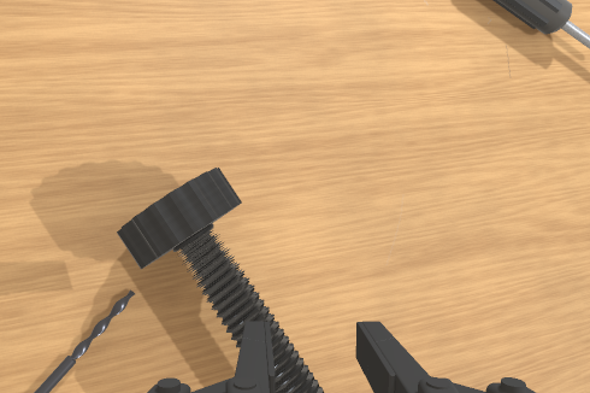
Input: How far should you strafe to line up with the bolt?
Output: left: 22 mm
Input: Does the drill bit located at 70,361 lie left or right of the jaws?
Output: left
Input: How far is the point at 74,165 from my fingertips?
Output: 132 mm
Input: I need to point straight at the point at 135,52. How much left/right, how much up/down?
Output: left: 71 mm / up: 100 mm
